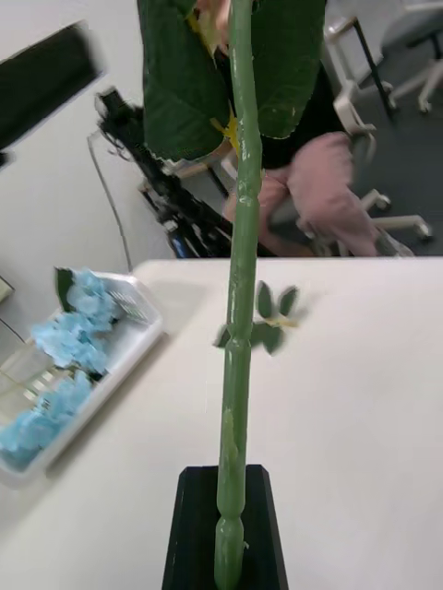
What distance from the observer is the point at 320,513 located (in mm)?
300

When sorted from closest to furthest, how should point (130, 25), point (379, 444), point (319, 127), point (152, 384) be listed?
point (379, 444), point (152, 384), point (319, 127), point (130, 25)

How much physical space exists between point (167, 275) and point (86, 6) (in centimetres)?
211.5

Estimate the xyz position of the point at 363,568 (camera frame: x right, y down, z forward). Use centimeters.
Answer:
(10.5, 19.5, 25.7)

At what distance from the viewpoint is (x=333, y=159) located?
1.270 meters

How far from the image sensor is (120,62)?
2.223m

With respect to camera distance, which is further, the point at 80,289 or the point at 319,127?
the point at 319,127

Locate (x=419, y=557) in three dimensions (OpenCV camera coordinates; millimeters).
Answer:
(137, 177, 243)

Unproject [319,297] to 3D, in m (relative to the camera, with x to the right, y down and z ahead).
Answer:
(0.140, 0.001, 0.494)

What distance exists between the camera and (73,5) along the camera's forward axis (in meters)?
2.037

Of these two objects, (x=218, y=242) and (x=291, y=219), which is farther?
(x=291, y=219)

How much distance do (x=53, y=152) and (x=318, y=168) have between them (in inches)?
64.00

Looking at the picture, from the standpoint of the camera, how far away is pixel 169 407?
51.6cm

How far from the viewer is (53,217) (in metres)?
2.160

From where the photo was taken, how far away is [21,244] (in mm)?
2075

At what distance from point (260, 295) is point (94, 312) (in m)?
0.343

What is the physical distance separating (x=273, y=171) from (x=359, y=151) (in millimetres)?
352

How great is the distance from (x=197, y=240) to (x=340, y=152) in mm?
642

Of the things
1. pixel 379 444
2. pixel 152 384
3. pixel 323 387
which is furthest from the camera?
pixel 152 384

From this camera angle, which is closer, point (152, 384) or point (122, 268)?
point (152, 384)

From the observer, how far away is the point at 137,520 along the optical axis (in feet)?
1.332

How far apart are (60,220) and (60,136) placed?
49.4cm

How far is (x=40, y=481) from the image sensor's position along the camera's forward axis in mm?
571
